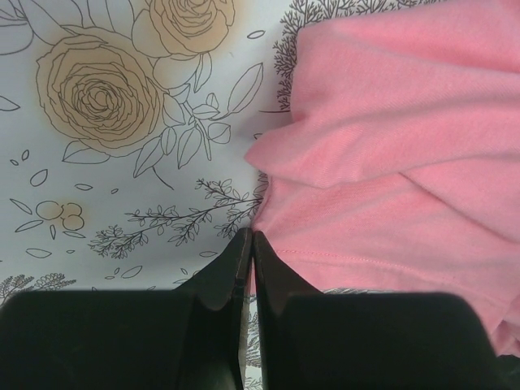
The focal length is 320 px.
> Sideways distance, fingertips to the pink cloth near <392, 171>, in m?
0.06 m to the right
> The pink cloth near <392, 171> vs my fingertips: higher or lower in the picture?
higher
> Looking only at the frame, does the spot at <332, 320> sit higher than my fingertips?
no
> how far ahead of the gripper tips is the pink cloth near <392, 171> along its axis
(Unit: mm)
approx. 8 mm
